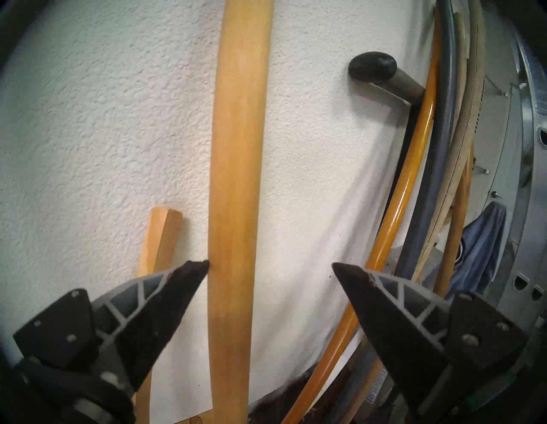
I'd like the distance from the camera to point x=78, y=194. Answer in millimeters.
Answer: Its depth is about 136 millimeters.
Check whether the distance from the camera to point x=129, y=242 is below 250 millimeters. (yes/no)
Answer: Yes
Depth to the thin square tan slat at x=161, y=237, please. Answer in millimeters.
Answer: Approximately 161 millimeters.
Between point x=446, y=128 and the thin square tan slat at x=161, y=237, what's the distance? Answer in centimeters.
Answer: Roughly 39.5 centimeters in a straight line.
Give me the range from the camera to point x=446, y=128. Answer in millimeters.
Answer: Approximately 270 millimeters.
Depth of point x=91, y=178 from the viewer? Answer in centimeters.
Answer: The depth is 13.9 centimeters.
